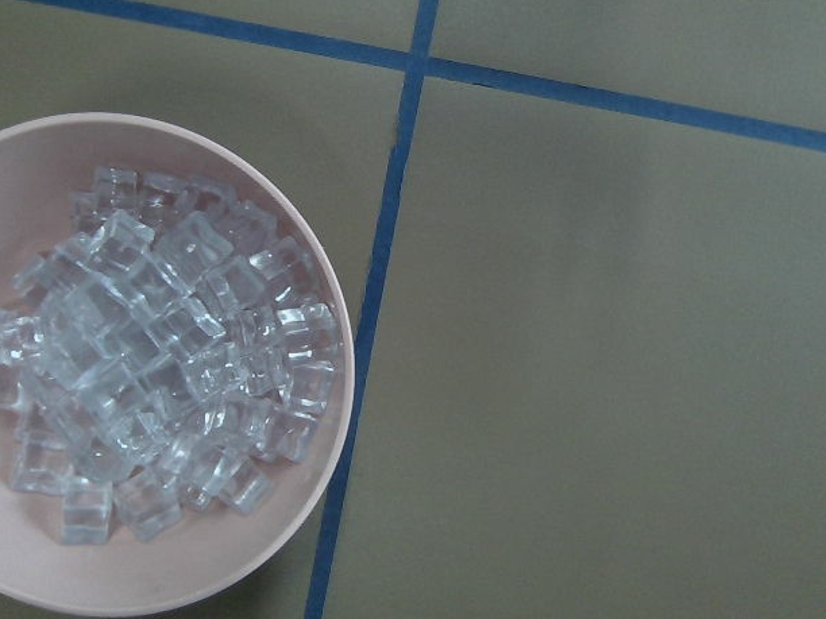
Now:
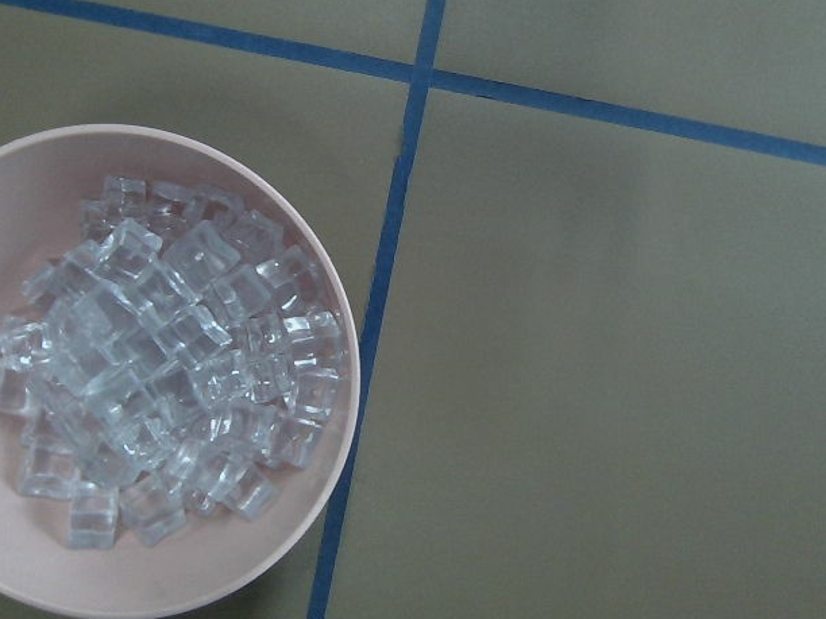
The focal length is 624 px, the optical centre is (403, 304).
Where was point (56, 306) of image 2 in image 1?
[47, 300]
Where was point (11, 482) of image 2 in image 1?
[4, 477]
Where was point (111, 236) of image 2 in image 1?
[102, 228]
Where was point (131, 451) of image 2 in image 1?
[124, 445]
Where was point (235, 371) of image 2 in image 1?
[229, 364]
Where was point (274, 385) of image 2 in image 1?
[269, 377]
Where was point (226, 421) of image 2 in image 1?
[220, 414]
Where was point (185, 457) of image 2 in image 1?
[179, 451]
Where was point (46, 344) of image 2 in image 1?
[38, 338]
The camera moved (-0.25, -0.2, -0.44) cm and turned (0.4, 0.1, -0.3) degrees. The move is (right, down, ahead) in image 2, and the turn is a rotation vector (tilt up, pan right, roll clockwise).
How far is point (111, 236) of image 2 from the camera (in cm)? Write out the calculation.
Same point in image 1: (102, 228)
Lens distortion: small
Corrected for the turn = (102, 228) rotated by (-0.4, -0.1, 0.3) degrees = (101, 231)
Shift in x = 101 - 111 = -10 px
Pixels from centre = 101 - 403 = -302 px
Depth = (focal length * move right - pixels from centre * move ahead) / shift = (624 * (-0.25) - (-302) * (-0.44)) / (-10) = (-156 - 132.88) / (-10) = -288.88 / (-10) = 28.9 cm
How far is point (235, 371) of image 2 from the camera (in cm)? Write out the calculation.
Same point in image 1: (229, 364)
Lens distortion: small
Corrected for the turn = (229, 364) rotated by (-0.4, -0.1, 0.3) degrees = (227, 368)
Shift in x = 227 - 235 = -8 px, too small to triangulate
Depth by eye ~ 29.1 cm
